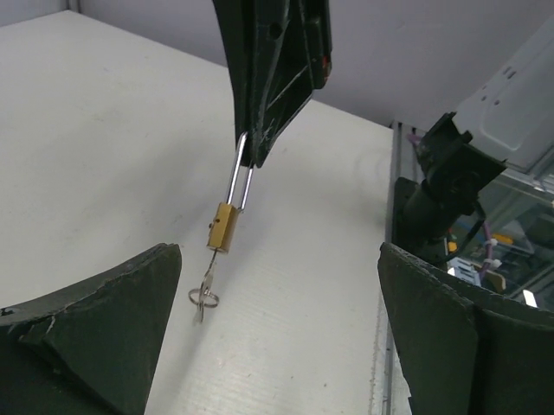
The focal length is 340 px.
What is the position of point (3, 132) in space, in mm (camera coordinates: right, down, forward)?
(-329, -94, 402)

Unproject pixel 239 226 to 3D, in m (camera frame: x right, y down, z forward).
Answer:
(-0.043, 0.018, 0.388)

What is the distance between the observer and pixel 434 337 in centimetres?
9.6

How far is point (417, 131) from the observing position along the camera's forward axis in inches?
26.70

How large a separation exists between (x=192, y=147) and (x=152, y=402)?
31.8cm

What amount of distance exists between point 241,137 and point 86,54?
0.522m

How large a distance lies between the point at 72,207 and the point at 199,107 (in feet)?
0.870

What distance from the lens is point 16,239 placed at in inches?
12.24

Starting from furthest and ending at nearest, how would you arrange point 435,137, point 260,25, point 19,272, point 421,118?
point 421,118 → point 435,137 → point 19,272 → point 260,25

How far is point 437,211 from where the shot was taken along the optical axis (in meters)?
0.402

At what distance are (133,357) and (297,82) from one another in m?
0.201

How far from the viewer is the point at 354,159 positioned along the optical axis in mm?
544

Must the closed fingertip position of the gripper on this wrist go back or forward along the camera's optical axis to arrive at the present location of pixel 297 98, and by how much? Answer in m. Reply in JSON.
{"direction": "forward", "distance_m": 0.094}

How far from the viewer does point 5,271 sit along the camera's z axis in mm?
289

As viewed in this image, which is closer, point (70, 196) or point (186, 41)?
point (70, 196)

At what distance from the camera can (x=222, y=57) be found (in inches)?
27.31

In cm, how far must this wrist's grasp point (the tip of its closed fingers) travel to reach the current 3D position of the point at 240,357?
17.5

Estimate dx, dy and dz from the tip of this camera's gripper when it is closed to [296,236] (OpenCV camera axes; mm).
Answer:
(22, 12, 248)

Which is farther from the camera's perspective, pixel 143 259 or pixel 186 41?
pixel 186 41

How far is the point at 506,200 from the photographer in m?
0.637

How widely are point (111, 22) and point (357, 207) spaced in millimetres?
658

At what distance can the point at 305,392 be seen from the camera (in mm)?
278

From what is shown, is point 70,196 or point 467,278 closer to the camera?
point 70,196

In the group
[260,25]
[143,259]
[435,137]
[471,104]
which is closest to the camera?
[143,259]

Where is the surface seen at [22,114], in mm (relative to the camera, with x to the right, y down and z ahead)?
(-328, -124, 432)

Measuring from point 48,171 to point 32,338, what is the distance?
1.255 feet

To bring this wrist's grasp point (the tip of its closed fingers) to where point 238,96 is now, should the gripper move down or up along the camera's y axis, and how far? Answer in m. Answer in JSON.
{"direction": "up", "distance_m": 0.089}
